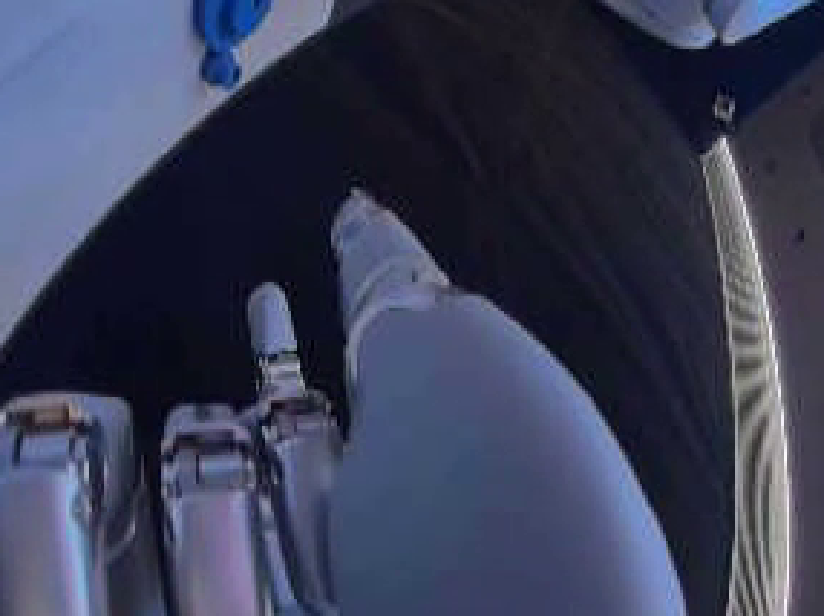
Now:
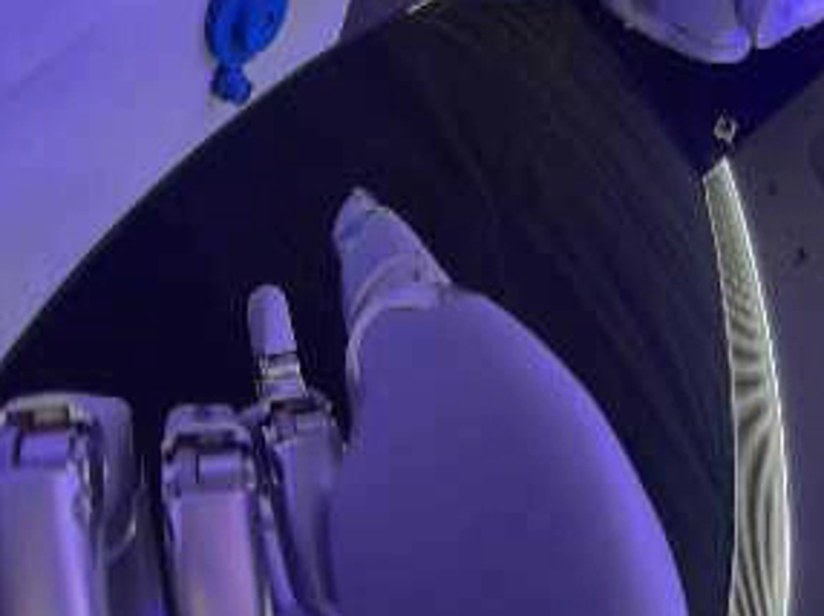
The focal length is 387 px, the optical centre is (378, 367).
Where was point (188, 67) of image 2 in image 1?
[176, 53]
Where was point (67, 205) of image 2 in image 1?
[57, 196]
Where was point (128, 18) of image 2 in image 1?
[113, 7]
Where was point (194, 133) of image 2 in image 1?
[185, 119]
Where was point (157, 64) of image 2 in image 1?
[144, 52]
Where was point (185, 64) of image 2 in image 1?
[173, 50]
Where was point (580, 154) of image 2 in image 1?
[578, 136]
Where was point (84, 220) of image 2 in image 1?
[75, 210]
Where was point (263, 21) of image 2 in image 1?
[251, 4]
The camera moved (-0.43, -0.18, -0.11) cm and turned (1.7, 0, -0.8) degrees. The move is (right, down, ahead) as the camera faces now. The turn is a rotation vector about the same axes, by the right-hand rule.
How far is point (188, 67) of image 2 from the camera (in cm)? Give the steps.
Match in image 1: (176, 53)
Lens distortion: too large to triangulate
Depth by eye ≈ 17.7 cm
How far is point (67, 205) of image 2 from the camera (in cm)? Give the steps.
Match in image 1: (57, 196)
Lens distortion: too large to triangulate
Depth by eye ≈ 15.1 cm
